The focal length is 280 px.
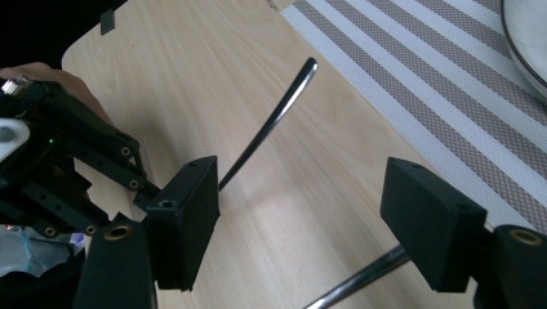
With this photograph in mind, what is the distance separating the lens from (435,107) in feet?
0.602

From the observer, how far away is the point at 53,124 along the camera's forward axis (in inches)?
6.26

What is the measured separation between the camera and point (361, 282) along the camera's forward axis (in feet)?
0.527

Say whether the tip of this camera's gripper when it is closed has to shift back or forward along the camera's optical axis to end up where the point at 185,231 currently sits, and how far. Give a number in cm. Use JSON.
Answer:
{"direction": "back", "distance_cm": 4.3}

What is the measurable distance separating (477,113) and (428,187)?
0.435 feet

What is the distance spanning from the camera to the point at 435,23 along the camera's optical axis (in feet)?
0.679

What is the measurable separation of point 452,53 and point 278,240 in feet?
0.578

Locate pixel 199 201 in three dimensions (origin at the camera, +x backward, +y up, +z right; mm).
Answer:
(-80, -13, -21)

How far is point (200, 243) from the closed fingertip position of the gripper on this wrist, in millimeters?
47

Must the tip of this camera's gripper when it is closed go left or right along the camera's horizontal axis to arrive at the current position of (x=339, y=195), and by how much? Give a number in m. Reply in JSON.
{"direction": "right", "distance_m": 0.035}

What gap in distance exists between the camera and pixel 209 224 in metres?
0.090

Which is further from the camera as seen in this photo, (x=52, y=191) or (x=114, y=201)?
(x=114, y=201)

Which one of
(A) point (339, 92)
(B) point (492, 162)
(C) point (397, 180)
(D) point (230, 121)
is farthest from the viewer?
(D) point (230, 121)

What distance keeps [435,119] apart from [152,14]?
0.346 metres

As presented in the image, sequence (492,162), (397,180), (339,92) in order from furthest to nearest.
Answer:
(339,92) → (492,162) → (397,180)

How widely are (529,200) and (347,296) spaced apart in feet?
0.361

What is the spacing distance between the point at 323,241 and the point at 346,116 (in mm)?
90

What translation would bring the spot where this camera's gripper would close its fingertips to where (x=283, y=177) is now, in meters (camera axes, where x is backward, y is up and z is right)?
(-0.091, -0.010, -0.002)

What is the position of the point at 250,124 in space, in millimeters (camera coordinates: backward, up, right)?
(-232, 25, -18)

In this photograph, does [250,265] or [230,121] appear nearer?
[250,265]

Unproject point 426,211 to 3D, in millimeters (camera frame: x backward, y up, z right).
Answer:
(-76, -16, 42)

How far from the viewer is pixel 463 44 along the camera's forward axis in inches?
7.60

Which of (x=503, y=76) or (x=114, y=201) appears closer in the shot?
(x=503, y=76)

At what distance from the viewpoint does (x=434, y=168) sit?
17.0cm

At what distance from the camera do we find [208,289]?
0.191m

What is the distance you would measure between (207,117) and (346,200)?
0.143 metres

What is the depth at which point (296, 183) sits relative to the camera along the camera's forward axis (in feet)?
0.650
